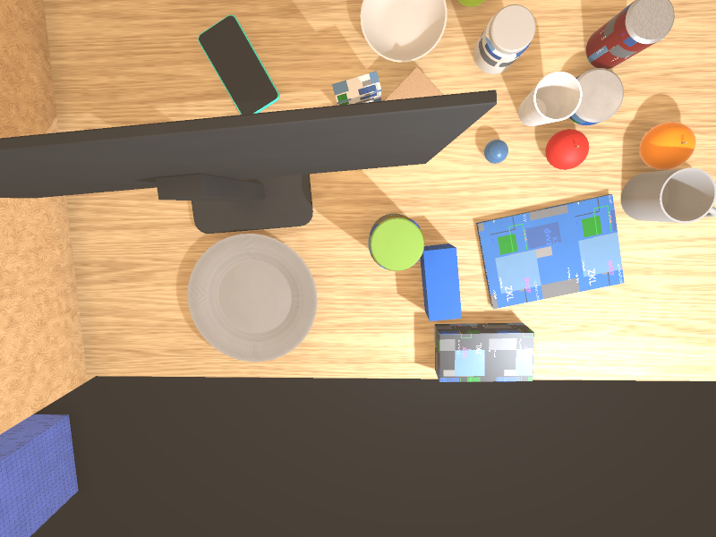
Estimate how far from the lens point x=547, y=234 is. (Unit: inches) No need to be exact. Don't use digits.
Twenty-nine inches

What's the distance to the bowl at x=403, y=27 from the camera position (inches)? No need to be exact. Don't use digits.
Twenty-eight inches

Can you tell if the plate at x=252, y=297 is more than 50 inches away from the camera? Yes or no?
No

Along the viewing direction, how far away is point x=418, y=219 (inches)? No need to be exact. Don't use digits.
Thirty inches

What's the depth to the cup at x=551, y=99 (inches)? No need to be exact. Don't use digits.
Twenty-seven inches

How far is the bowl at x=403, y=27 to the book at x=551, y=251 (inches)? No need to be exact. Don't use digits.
Eighteen inches

